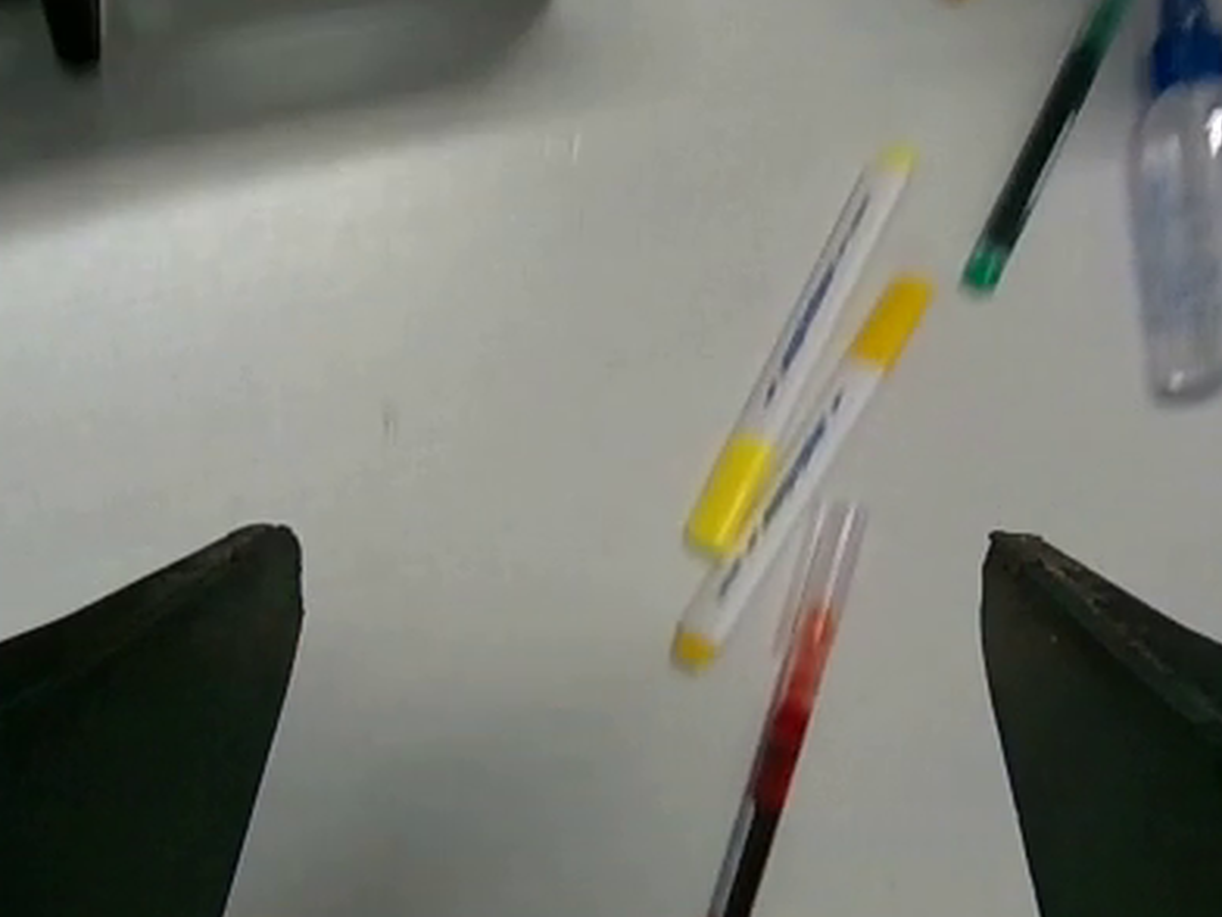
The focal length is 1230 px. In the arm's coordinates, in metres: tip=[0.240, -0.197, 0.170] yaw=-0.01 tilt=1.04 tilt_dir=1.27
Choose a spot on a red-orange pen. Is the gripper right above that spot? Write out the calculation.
Red-orange pen: at (762, 812)
Spot straight below the gripper: (374, 542)
Gap right in the image ≈ 0.102 m
Gap up in the image ≈ -0.071 m
Image right, in the arm's axes = (cos(yaw), sin(yaw)) = (cos(-0.01), sin(-0.01)) = (1.000, -0.010)
Image up, in the arm's axes = (-sin(yaw), cos(yaw)) = (0.010, 1.000)
Move = gap right × image right + gap up × image up = 0.102 × (1.000, -0.010) + (-0.071) × (0.010, 1.000) = (0.101, -0.072) m
New position = tip + move = (0.240, -0.197) + (0.101, -0.072) = (0.341, -0.269) m
Distance to move = √(0.101² + (-0.072)²) = 0.124 m
Lined up (within 0.02 m)? 0.124 ≥ 0.02, so no
